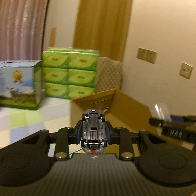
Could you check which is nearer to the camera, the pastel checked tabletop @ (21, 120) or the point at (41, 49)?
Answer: Going with the pastel checked tabletop @ (21, 120).
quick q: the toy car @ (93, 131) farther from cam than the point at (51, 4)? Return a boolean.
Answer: false
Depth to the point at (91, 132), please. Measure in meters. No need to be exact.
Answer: Maybe 0.14 m.
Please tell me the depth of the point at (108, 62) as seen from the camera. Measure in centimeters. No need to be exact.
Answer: I'd estimate 79 cm.
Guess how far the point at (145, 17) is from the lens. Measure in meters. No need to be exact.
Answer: 0.67 m or so.
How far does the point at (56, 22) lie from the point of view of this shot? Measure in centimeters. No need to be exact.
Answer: Maybe 77 cm.
